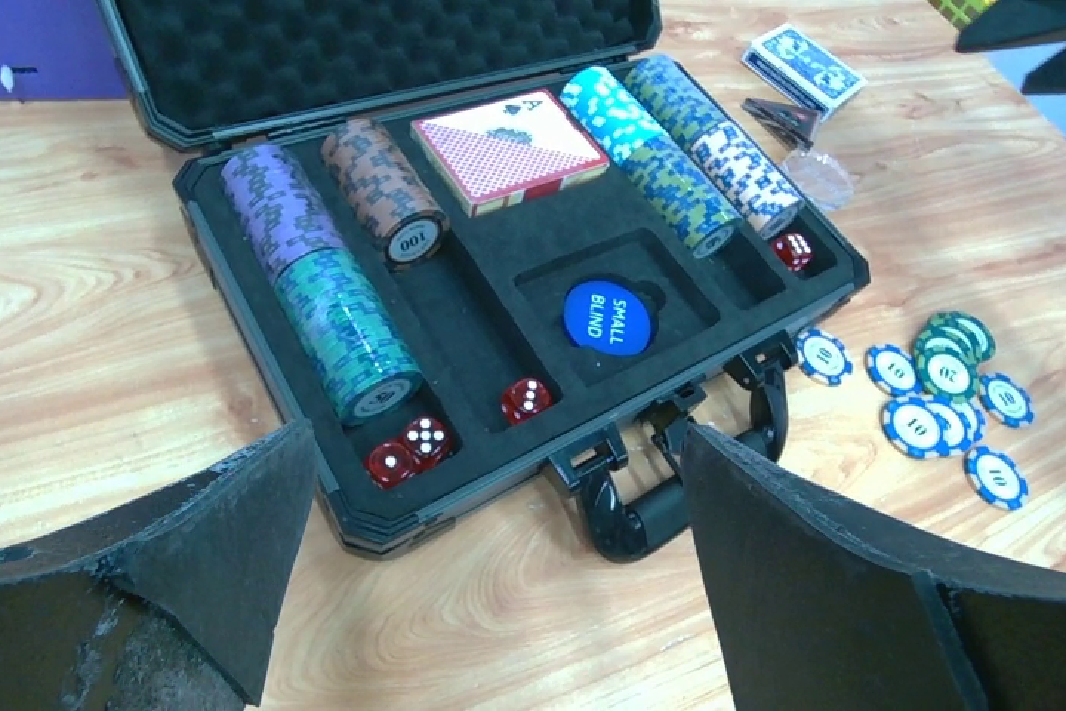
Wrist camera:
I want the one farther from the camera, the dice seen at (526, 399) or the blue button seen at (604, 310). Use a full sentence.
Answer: Looking at the dice seen at (526, 399) and the blue button seen at (604, 310), the one further back is the blue button.
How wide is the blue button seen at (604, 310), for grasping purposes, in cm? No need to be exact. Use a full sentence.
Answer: From the image, the width of the blue button seen at (604, 310) is estimated at 5 cm.
